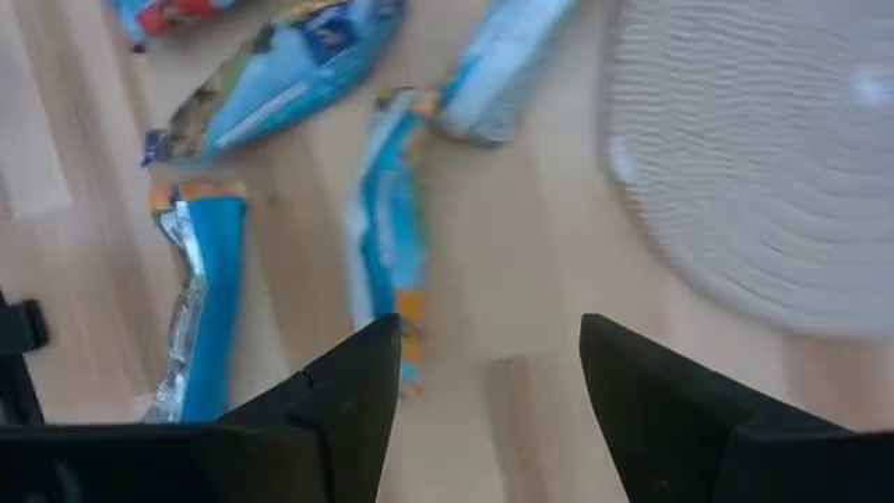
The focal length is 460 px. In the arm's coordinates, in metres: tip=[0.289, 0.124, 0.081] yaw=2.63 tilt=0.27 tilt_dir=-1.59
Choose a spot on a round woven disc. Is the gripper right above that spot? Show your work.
Round woven disc: pixel (749, 118)
Where the gripper would land: (500, 273)
Error right in the picture ≈ 0.095 m
Error up in the picture ≈ 0.065 m
Picture right, in the arm's axes = (cos(yaw), sin(yaw)) = (cos(2.63), sin(2.63)) = (-0.872, 0.490)
Picture up, in the arm's axes = (-sin(yaw), cos(yaw)) = (-0.490, -0.872)
Move = error right × picture right + error up × picture up = 0.095 × (-0.872, 0.490) + 0.065 × (-0.490, -0.872) = (-0.115, -0.010) m
New position = tip + move = (0.289, 0.124) + (-0.115, -0.010) = (0.174, 0.114) m
Distance to move = √((-0.115)² + (-0.010)²) = 0.115 m
Lined up (within 0.02 m)? 0.115 ≥ 0.02, so no
